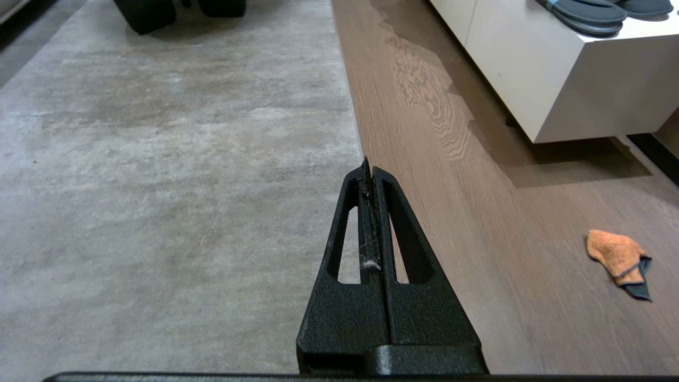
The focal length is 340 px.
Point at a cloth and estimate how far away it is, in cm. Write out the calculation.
Pixel: (618, 260)
Opposite edges: (609, 275), (640, 247)
Size in pixels = sqrt((640 - 609)**2 + (275 - 247)**2) = 42 px
True size ~ 9.8 cm
Depth = focal length * true size / size in pixels = 340 * 9.8 / 42 = 79.3 cm
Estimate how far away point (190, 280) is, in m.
0.832
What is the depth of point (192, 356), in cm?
72.2
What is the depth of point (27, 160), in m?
1.120
